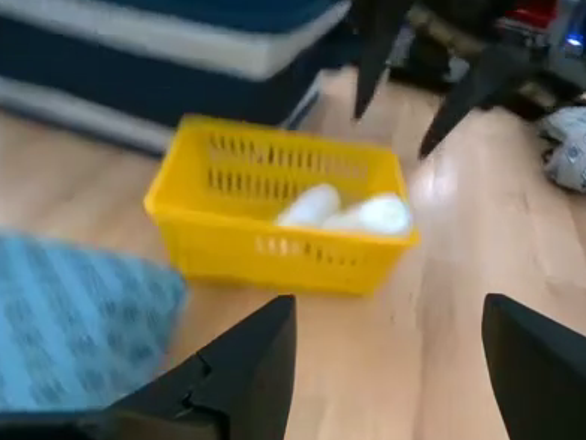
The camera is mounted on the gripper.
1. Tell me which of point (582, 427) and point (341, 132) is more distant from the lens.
point (341, 132)
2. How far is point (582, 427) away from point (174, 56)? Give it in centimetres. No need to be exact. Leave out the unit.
33
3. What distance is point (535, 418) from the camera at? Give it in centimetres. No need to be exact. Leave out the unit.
8
